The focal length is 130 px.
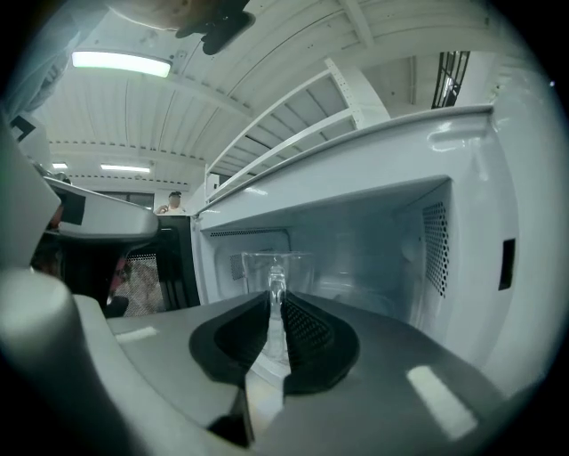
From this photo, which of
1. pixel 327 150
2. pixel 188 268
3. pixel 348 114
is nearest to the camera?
pixel 327 150

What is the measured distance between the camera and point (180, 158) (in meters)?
2.50

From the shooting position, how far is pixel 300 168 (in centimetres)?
8.0

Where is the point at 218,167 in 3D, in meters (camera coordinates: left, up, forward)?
(0.866, 0.784, 1.655)

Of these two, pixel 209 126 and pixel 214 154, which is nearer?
pixel 209 126

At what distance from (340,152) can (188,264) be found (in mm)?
251

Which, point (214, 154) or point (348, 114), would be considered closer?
point (348, 114)

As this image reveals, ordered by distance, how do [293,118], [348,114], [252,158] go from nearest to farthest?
[348,114], [293,118], [252,158]

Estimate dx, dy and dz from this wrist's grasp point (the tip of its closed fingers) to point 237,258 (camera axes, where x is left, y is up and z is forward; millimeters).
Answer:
(84, -16, 160)

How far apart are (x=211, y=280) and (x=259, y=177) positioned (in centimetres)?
20.8

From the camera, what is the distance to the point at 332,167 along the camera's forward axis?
0.219 feet

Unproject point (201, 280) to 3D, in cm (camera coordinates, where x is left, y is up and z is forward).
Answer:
(13.9, -9.6, 20.2)

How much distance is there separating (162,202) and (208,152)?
2.52m

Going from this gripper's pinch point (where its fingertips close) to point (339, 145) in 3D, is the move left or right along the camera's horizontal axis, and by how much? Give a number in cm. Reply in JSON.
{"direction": "right", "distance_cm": 3.8}

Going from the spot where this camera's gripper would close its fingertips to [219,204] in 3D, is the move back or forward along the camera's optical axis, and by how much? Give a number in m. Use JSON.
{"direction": "forward", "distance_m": 0.047}

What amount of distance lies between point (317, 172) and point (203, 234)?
0.690 feet

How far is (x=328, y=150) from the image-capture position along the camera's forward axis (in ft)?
0.22

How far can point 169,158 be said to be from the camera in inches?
90.65

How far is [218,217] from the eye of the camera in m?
0.16

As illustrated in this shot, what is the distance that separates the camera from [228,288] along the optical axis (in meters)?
0.24

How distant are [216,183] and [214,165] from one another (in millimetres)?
3676

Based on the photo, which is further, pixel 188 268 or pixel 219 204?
pixel 188 268

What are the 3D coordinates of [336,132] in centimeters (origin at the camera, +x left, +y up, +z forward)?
(-33.2, 56.5, 68.8)

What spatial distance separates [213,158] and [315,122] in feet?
9.13

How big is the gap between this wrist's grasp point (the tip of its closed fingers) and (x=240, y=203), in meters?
0.08

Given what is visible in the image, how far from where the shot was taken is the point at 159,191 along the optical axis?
11.289ft

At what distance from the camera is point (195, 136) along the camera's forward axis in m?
2.05
